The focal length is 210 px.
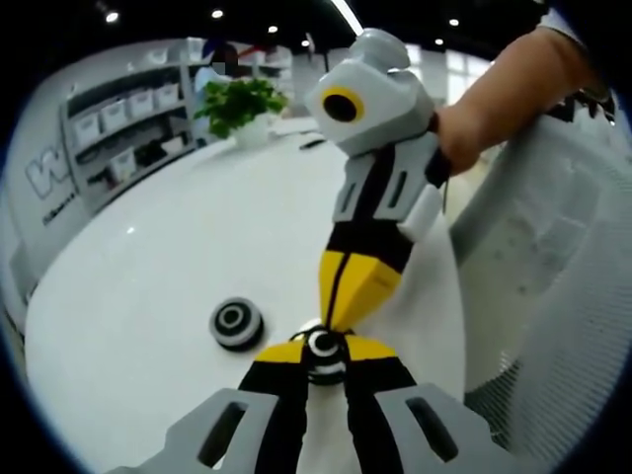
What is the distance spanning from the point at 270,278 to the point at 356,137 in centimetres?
14.5

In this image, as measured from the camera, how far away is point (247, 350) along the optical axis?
138 mm

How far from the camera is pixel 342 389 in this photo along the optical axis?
112 mm

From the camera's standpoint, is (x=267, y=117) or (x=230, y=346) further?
(x=267, y=117)

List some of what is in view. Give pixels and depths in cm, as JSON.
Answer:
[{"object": "metal wheel", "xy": [323, 342], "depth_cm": 12.4}]

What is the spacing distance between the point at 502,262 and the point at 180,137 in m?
3.470

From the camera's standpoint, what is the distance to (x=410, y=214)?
0.331 feet

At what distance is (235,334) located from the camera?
130mm

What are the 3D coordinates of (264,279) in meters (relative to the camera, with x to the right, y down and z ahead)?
(-0.055, 0.035, 0.195)

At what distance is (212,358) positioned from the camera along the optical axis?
0.130 meters

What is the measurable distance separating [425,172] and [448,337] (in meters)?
0.121

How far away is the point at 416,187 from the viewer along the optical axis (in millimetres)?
102

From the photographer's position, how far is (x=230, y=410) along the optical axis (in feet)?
0.154

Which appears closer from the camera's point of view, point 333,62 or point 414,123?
point 414,123

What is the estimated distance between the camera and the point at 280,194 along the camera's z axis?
0.343 meters

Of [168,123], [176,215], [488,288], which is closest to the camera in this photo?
[176,215]

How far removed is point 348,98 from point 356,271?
4.01 inches

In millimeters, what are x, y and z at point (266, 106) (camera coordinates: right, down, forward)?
(-199, -494, 620)
